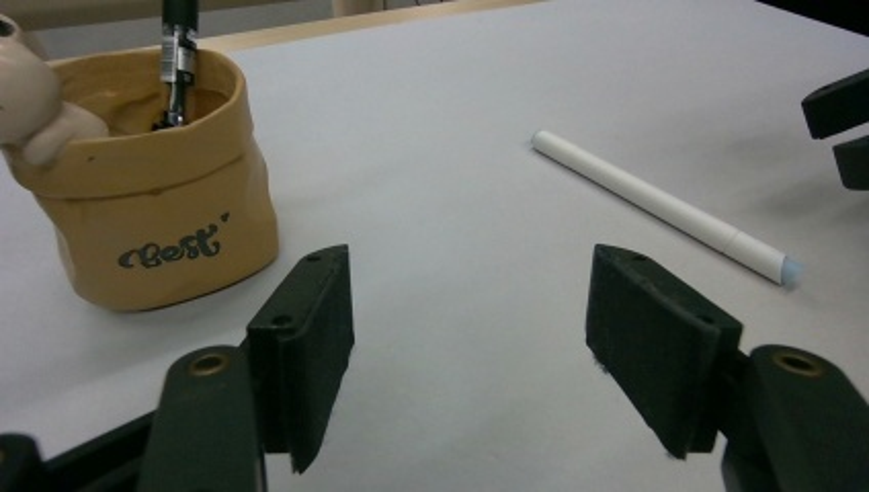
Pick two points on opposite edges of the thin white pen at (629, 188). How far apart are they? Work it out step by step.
Real size ≈ 14.9 cm
Edges: (533, 137), (796, 276)
Size in the image = √((796 - 533)² + (276 - 137)²) = 297 px
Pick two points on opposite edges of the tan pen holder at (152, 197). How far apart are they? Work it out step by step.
Real size ≈ 9.6 cm
Edges: (109, 54), (171, 301)
Size in the image = √((171 - 109)² + (301 - 54)²) = 255 px
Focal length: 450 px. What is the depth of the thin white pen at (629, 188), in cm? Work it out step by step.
Distance = focal length × real size / size in the image = 450 × 14.9 / 297 = 22.6 cm
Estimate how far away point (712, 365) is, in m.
0.068
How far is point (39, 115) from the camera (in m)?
0.118
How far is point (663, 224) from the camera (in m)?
0.232
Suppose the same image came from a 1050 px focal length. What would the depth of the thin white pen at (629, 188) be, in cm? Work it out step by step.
Distance = focal length × real size / size in the image = 1050 × 14.9 / 297 = 52.7 cm
